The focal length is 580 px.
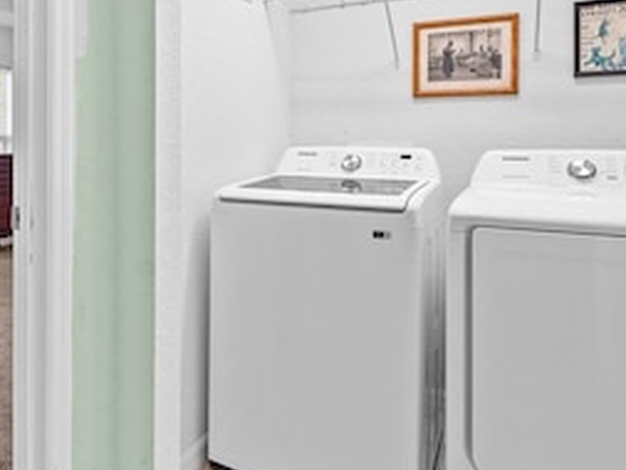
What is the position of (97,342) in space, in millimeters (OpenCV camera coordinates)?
(-571, 268, 1492)

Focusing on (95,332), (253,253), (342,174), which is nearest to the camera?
(95,332)

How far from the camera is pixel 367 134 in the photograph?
8.32 ft

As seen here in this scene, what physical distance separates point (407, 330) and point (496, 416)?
0.95 ft

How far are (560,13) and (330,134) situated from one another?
100cm

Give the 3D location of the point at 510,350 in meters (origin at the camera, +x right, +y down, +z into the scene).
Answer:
(0.47, 0.26, 1.61)

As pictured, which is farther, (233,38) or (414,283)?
(233,38)

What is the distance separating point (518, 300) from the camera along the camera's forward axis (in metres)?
1.58

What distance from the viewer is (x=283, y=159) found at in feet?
8.05

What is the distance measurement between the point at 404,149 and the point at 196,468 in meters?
1.36

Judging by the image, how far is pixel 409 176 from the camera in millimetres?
2245

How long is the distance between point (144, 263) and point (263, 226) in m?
0.46

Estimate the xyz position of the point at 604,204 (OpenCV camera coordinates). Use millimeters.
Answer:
(751, -107, 1683)

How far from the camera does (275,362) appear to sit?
6.17 ft

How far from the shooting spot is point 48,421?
1350mm

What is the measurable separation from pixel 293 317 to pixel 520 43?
1417 millimetres

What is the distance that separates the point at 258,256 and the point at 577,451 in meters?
0.94

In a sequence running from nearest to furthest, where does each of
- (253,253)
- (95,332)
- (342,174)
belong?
(95,332), (253,253), (342,174)

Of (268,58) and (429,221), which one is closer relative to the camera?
(429,221)

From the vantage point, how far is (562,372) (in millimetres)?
1580

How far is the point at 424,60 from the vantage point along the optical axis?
2.42 m

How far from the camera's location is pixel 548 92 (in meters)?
2.32
